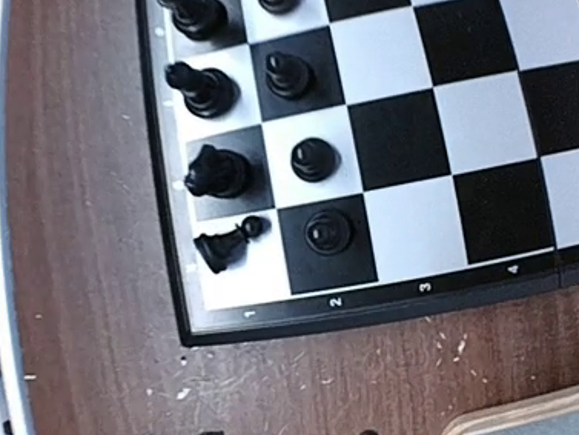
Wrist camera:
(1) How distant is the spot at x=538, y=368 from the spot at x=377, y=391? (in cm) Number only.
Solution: 6.4
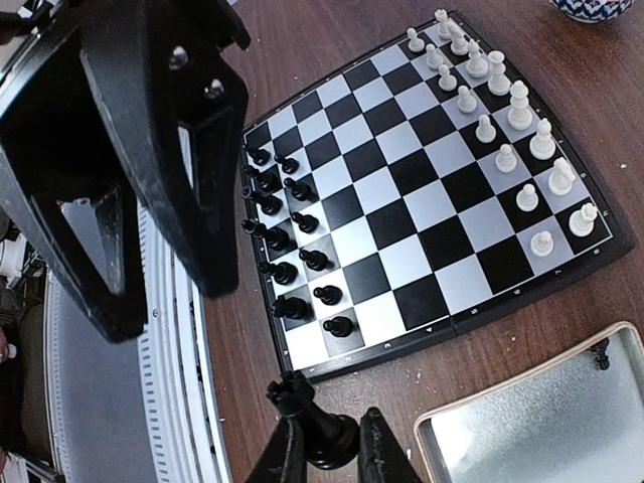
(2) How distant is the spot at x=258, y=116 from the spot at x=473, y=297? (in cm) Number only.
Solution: 31.3
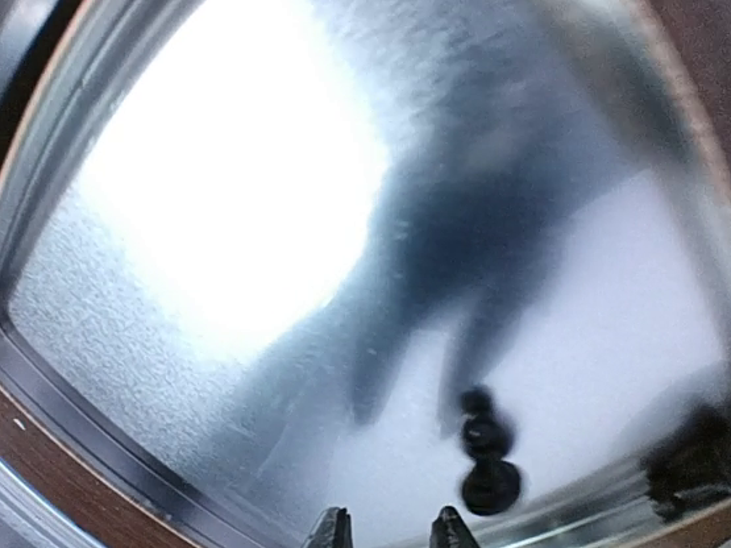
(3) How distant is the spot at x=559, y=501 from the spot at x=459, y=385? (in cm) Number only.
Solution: 5.5
